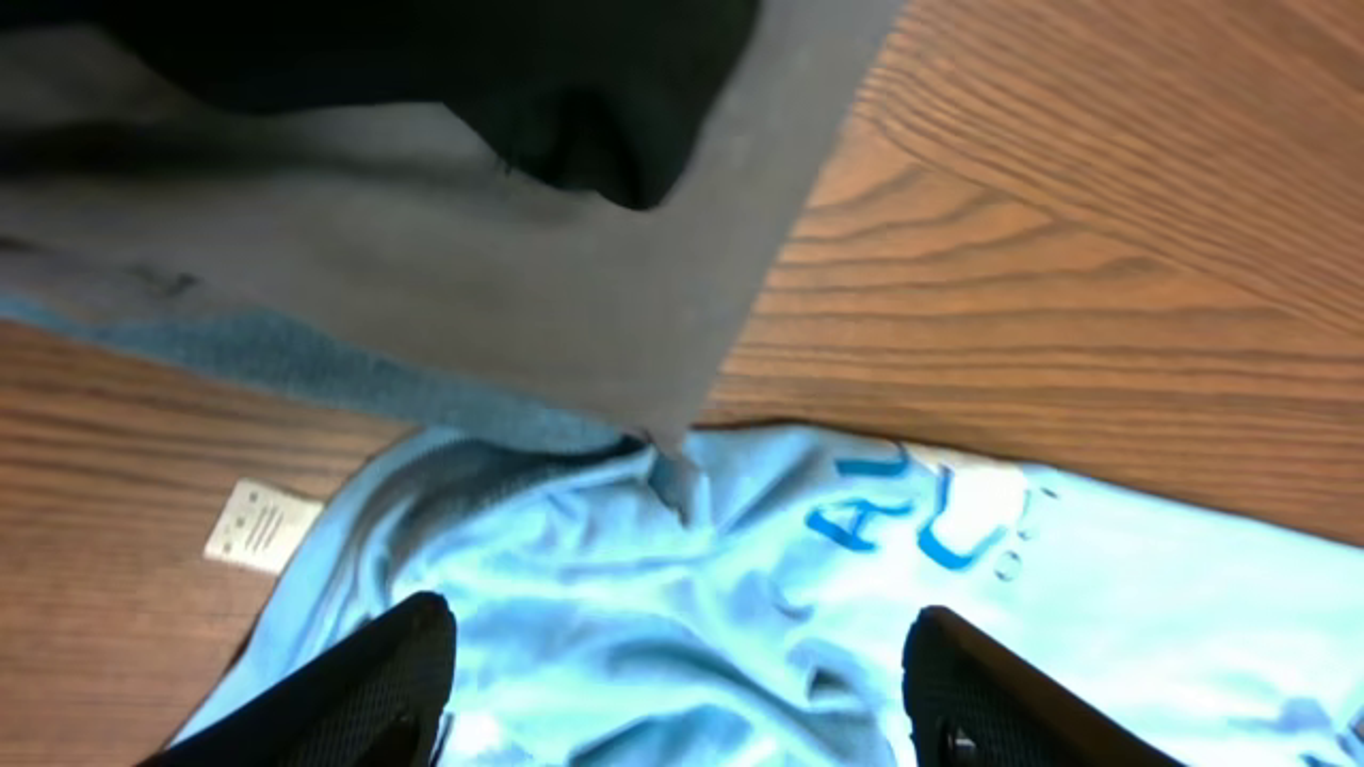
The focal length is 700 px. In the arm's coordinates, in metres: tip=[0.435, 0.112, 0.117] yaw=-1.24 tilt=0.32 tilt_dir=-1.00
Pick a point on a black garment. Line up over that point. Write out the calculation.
Black garment: at (580, 82)
Going straight down, the gripper lands at: (586, 423)
Error right in the image: about -0.006 m
Error up in the image: about 0.070 m
Image right, in the arm's axes = (cos(yaw), sin(yaw)) = (cos(-1.24), sin(-1.24)) = (0.325, -0.946)
Image up, in the arm's axes = (-sin(yaw), cos(yaw)) = (0.946, 0.325)
Move = error right * image right + error up * image up = -0.006 * (0.325, -0.946) + 0.070 * (0.946, 0.325) = (0.064, 0.028) m
Target = tip + move = (0.435, 0.112) + (0.064, 0.028) = (0.499, 0.140) m
Distance to move = sqrt(0.064^2 + 0.028^2) = 0.070 m
Lined up before the move (within 0.02 m)? 0.070 >= 0.02, so no
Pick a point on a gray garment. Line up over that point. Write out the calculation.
Gray garment: at (348, 216)
Going straight down, the gripper lands at: (586, 423)
Error right in the image: about -0.039 m
Error up in the image: about 0.050 m
Image right, in the arm's axes = (cos(yaw), sin(yaw)) = (cos(-1.24), sin(-1.24)) = (0.325, -0.946)
Image up, in the arm's axes = (-sin(yaw), cos(yaw)) = (0.946, 0.325)
Move = error right * image right + error up * image up = -0.039 * (0.325, -0.946) + 0.050 * (0.946, 0.325) = (0.035, 0.053) m
Target = tip + move = (0.435, 0.112) + (0.035, 0.053) = (0.470, 0.165) m
Distance to move = sqrt(0.035^2 + 0.053^2) = 0.064 m
Lined up before the move (within 0.02 m)? 0.064 >= 0.02, so no
